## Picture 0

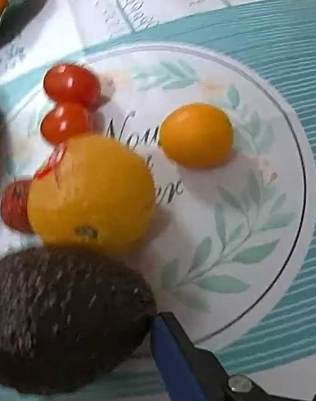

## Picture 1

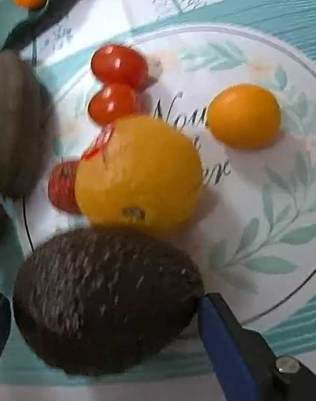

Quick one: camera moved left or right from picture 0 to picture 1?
left
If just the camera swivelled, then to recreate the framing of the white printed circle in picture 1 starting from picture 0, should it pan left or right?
left
